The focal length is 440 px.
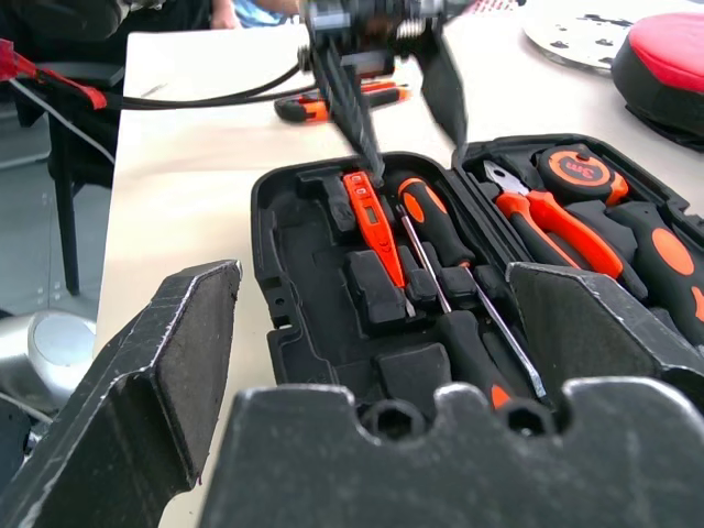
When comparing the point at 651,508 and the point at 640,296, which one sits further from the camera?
the point at 640,296

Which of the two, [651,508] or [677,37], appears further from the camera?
[677,37]

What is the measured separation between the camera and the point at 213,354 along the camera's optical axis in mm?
81

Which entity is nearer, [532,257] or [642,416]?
[642,416]

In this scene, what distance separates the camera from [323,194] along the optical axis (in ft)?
1.01

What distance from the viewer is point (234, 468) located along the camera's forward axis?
0.143 ft

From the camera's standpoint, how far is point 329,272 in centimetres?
26.6

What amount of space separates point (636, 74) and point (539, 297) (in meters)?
0.45

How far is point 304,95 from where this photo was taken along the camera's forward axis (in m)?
0.42

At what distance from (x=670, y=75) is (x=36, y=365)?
1.970 ft

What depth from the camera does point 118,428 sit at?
0.06 metres

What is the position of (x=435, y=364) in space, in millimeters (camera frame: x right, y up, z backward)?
(41, -50, -207)

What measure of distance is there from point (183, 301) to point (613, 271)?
0.26 m

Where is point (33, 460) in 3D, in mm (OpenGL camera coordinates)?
(-38, -24, -52)

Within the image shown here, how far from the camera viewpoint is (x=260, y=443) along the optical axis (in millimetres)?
46

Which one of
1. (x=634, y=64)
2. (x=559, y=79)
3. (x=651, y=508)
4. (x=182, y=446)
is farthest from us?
(x=559, y=79)

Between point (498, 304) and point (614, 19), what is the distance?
2.048 feet

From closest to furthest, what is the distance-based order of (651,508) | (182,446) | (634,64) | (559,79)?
1. (651,508)
2. (182,446)
3. (634,64)
4. (559,79)

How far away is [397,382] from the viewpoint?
20.2cm

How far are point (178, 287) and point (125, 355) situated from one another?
17 millimetres

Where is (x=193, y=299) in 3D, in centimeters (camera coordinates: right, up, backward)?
(-2.6, -0.7, -7.2)

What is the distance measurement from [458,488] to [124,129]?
17.07 inches

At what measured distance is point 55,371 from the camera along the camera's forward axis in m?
0.37
